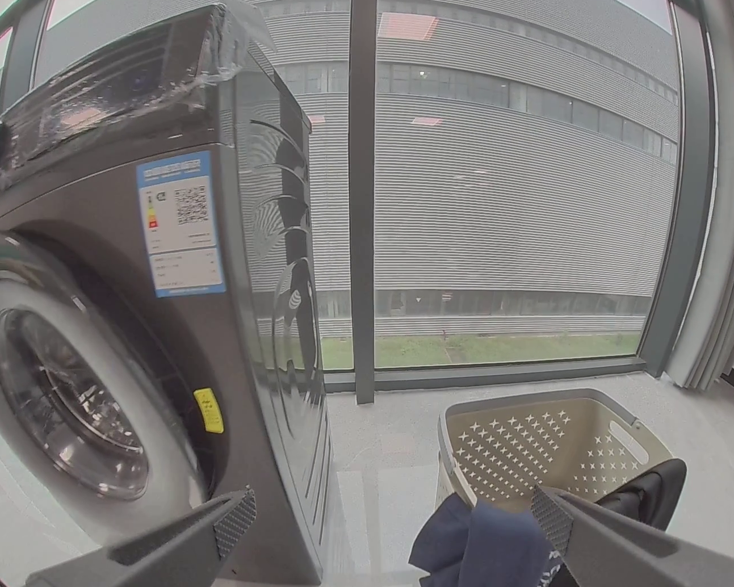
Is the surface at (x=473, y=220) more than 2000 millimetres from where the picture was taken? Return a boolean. false
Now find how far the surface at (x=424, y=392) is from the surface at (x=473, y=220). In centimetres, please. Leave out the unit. 66.2
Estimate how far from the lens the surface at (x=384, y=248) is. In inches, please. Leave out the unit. 40.4
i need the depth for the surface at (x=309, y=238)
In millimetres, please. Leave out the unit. 553
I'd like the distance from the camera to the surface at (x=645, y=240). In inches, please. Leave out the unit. 40.7
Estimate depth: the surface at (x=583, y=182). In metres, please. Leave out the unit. 0.966
